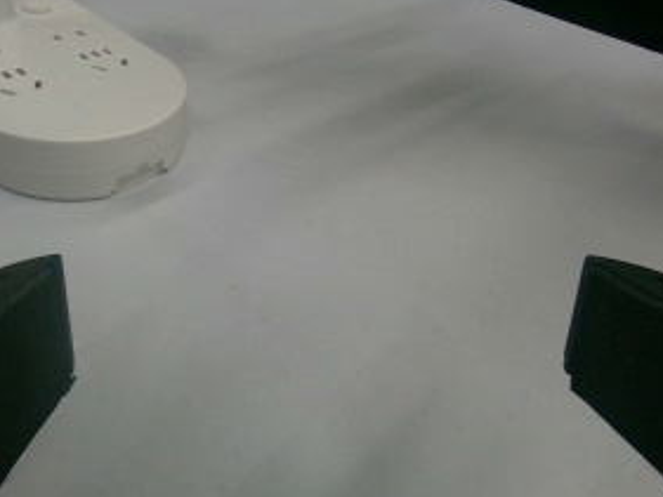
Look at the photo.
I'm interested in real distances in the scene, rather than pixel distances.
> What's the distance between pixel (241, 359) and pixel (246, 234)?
6.2 centimeters.
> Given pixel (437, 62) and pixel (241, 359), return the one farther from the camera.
Pixel (437, 62).
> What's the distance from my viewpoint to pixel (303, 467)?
14.9 centimeters.
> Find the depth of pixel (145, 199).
21.4 centimeters.
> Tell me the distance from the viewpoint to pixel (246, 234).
21.4 centimeters.
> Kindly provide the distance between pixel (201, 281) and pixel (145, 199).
5.2 centimeters.
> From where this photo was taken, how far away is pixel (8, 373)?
6.8 centimeters.
